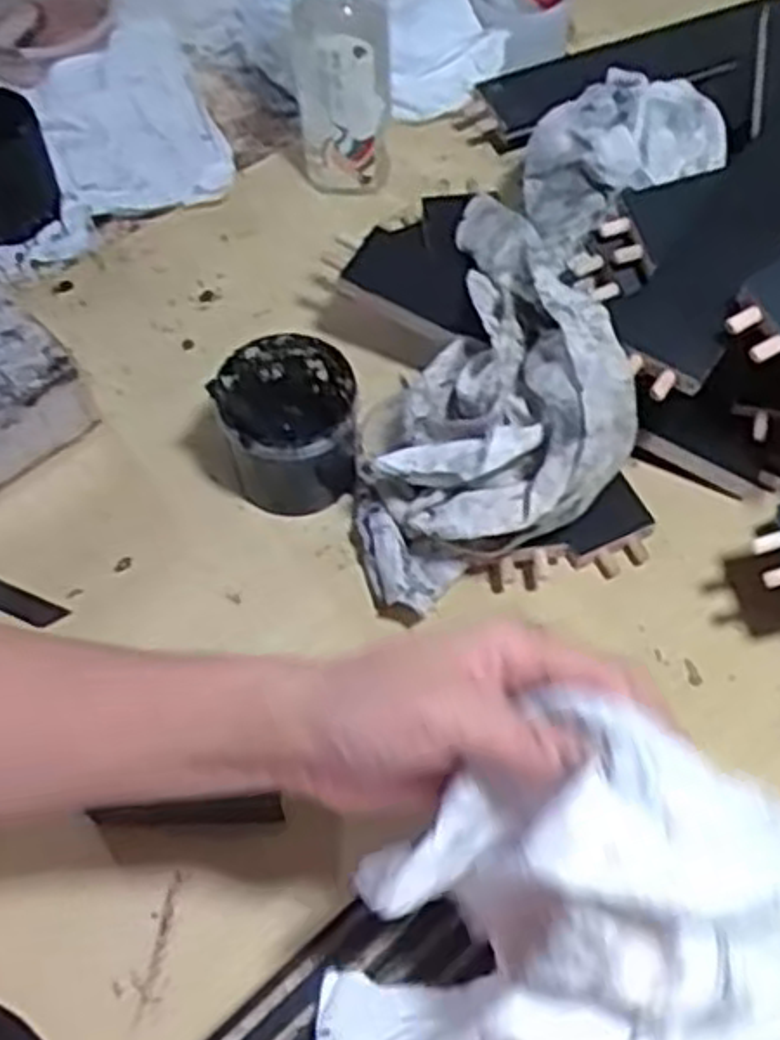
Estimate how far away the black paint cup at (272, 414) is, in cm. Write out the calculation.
Opposite edges: (282, 333), (282, 516)
Real span: about 10.8 cm
Span in pixels = 516 - 333 = 183 px
Focal length: about 1050 px
Distance from the camera = focal length * real span / span in pixels = 1050 * 10.8 / 183 = 62.0 cm
